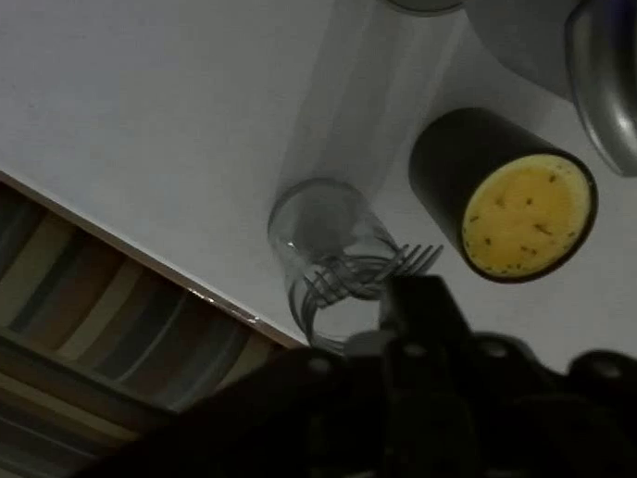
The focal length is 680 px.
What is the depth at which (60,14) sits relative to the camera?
0.407 m

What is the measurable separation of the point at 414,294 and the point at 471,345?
0.090 ft

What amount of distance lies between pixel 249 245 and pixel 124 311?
0.143 meters

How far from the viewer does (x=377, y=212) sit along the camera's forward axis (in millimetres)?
514

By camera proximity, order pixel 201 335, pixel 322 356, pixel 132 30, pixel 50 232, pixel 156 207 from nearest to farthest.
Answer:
1. pixel 322 356
2. pixel 132 30
3. pixel 156 207
4. pixel 50 232
5. pixel 201 335

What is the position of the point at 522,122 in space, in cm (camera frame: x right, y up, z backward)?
(15.0, 8.5, -50.5)

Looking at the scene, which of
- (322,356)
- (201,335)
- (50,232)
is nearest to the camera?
(322,356)

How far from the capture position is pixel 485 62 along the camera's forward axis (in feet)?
1.566

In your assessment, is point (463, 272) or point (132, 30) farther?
point (463, 272)

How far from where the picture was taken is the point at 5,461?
2.806 feet

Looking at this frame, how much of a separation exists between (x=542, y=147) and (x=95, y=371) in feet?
1.381

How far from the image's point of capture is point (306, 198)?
1.569 feet

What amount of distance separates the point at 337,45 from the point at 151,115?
0.131m

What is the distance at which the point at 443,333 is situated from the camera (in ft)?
0.451

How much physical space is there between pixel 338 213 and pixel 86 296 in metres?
0.232

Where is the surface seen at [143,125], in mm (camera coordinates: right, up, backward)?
(-116, 75, -447)

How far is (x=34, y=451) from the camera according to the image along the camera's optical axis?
2.817 ft

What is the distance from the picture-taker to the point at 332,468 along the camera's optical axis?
0.123m

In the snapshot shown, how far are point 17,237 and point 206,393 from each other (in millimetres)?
216

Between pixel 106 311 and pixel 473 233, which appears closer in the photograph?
pixel 473 233

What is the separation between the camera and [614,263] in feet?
1.910

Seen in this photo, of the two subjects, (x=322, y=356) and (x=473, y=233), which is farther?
(x=473, y=233)

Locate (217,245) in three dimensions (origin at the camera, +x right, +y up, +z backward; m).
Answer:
(-0.075, -0.004, -0.498)
